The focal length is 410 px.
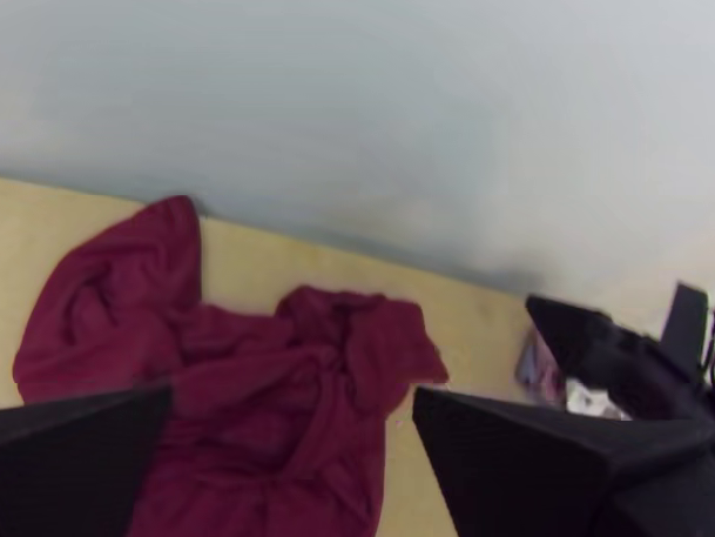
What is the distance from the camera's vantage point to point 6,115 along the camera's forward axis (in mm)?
243

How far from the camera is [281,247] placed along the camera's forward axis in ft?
1.45

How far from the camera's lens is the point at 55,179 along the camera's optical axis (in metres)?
0.33

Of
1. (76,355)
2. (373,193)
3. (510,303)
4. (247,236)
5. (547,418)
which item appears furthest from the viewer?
(510,303)

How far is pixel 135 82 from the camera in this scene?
274 mm

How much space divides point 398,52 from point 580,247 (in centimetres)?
56.8

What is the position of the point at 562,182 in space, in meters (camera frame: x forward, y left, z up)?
(0.510, -0.292, 0.122)

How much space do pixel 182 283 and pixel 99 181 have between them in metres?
0.15

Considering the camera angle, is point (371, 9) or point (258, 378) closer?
point (371, 9)

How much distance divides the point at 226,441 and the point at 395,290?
0.28 metres

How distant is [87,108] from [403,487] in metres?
0.49

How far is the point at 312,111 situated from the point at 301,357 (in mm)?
226

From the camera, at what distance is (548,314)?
276 millimetres

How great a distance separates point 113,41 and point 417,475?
508 mm

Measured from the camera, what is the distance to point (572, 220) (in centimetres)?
60.4

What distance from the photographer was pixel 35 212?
294 mm

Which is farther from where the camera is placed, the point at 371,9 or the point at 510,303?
the point at 510,303

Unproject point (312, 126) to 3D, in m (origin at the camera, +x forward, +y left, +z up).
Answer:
(0.367, 0.039, 0.135)

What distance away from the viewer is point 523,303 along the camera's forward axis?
0.69 meters

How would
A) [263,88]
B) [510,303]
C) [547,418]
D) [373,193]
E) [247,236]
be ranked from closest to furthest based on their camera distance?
[547,418] < [263,88] < [247,236] < [373,193] < [510,303]

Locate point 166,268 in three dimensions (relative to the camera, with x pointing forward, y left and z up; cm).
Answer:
(33.0, 16.8, 0.1)

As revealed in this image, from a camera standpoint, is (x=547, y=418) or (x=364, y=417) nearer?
(x=547, y=418)

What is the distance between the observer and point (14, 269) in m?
0.26
